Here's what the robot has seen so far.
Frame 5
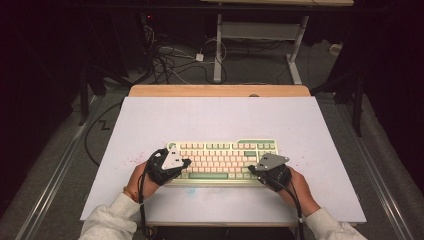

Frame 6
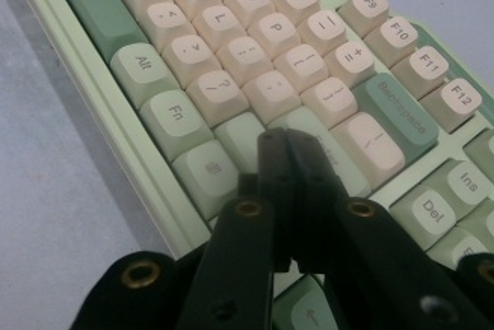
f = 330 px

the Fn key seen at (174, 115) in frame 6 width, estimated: 0.7 inches
